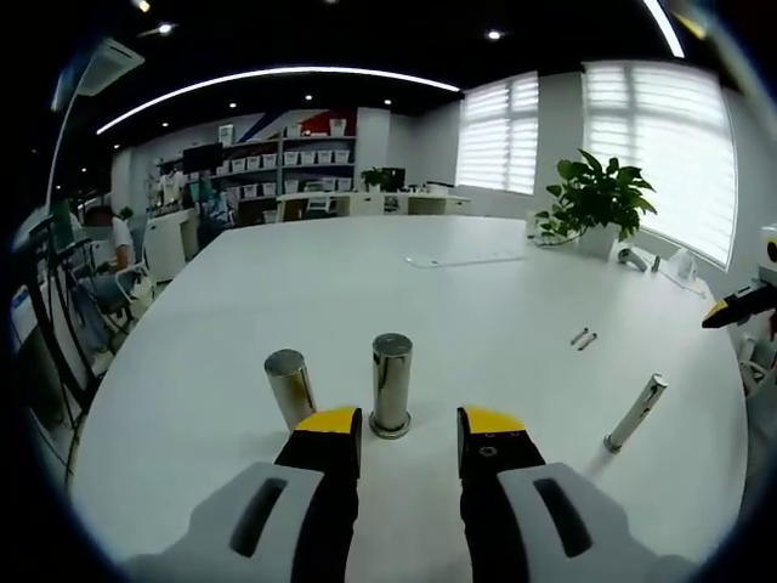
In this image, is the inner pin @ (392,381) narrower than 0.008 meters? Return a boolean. false
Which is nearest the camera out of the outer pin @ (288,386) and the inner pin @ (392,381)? outer pin
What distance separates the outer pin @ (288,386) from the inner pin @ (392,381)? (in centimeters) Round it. 5
